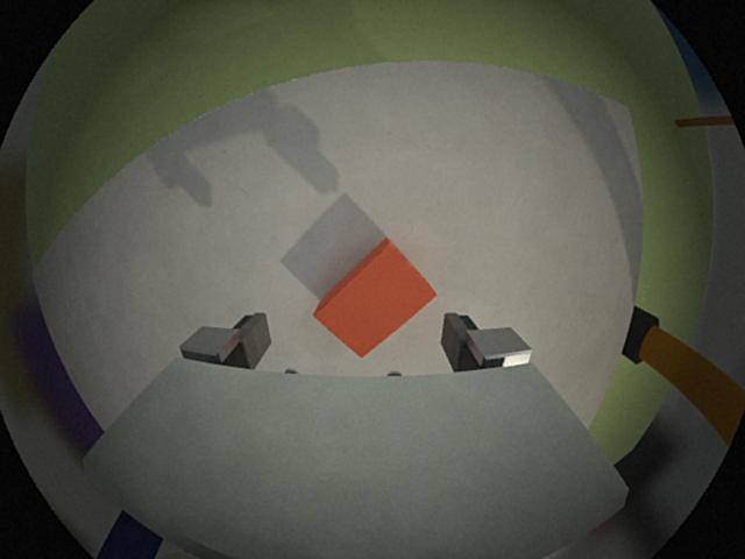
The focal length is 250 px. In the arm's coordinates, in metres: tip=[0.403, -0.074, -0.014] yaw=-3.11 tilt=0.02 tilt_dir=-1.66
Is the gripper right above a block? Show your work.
Block: at (374, 299)
Spot straight below the gripper: (357, 300)
Offset right in the picture ≈ 0.011 m
Offset up in the picture ≈ 0.001 m
Picture right, in the arm's axes = (cos(yaw), sin(yaw)) = (cos(-3.11), sin(-3.11)) = (-1.000, -0.032)
Picture up, in the arm's axes = (-sin(yaw), cos(yaw)) = (0.032, -1.000)
Move = offset right · picture right + offset up · picture up = 0.011 · (-1.000, -0.032) + 0.001 · (0.032, -1.000) = (-0.011, -0.001) m
Target = tip + move = (0.403, -0.074) + (-0.011, -0.001) = (0.392, -0.075) m
Length of the move = √((-0.011)² + (-0.001)²) = 0.011 m
Lined up (within 0.02 m)? 0.011 < 0.02, so yes
